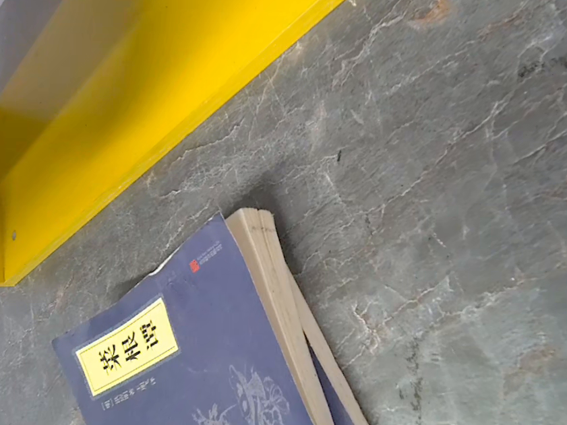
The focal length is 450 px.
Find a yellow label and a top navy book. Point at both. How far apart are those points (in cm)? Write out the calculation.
Yellow label: pixel (139, 343), depth ≈ 28.3 cm
Top navy book: pixel (174, 366), depth ≈ 26.6 cm
Offset across the image ≈ 2.9 cm
Depth offset = 28.3 − 26.6 = 1.7 cm
Distance = √(offset across the image² + depth offset²) = √(2.9² + 1.7²) = 3.4 cm
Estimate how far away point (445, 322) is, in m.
0.20
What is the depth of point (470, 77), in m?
0.20
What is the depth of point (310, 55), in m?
0.25
